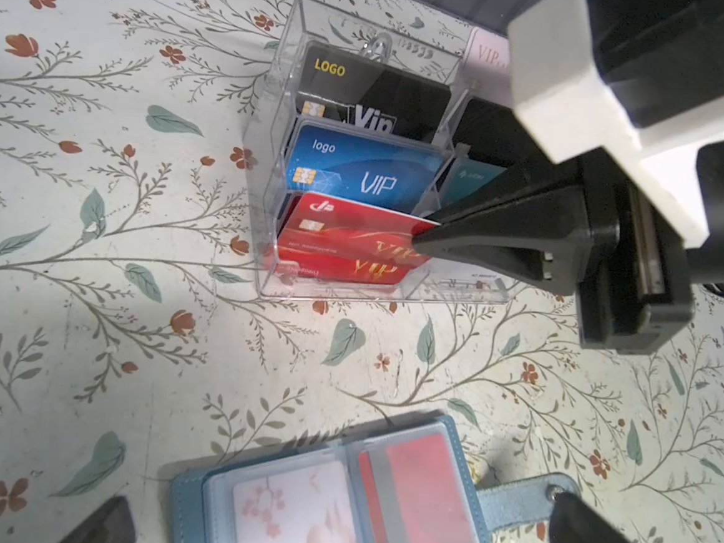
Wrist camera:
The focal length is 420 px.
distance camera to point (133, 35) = 26 cm
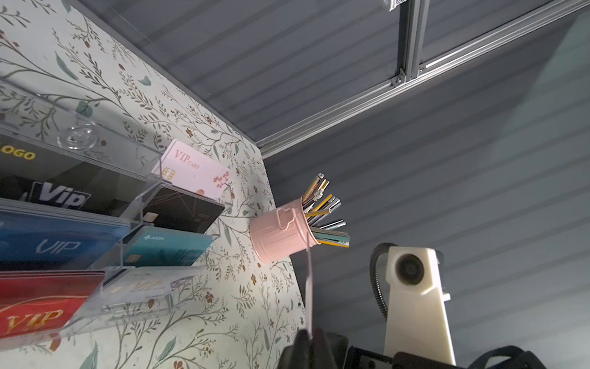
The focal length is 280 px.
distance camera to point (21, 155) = 14 cm
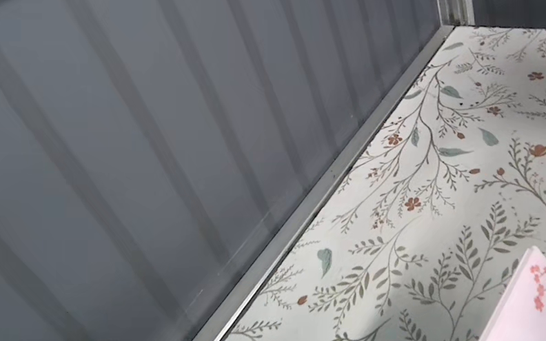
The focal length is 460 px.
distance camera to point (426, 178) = 43 cm
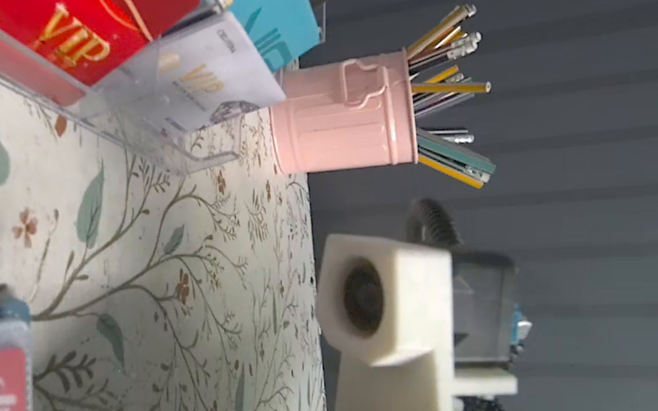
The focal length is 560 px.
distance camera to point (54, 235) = 16 cm
